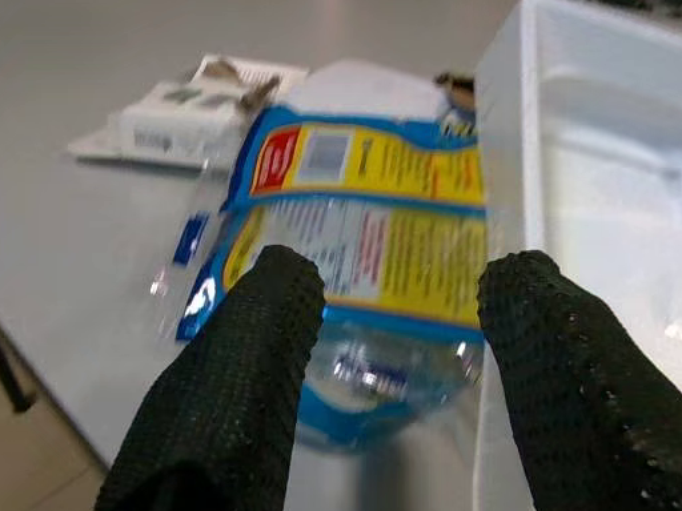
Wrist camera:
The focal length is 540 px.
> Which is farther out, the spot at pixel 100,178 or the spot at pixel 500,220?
the spot at pixel 100,178
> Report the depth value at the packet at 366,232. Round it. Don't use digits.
fifteen centimetres
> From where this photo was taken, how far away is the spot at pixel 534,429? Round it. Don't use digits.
eight centimetres
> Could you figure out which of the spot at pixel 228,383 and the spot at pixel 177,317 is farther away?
the spot at pixel 177,317
